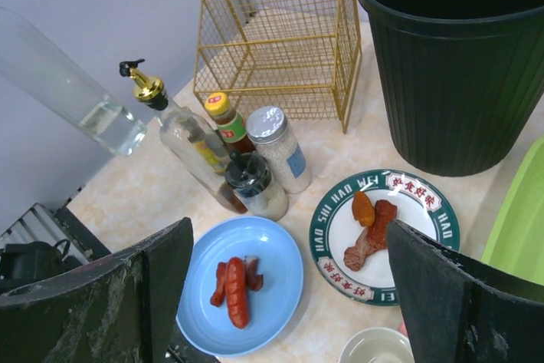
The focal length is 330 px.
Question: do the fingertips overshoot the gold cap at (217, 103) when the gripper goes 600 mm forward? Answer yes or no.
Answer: Yes.

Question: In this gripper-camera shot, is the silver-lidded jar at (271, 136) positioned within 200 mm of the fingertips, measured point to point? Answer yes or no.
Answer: No.

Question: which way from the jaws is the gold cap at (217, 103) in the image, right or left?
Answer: left

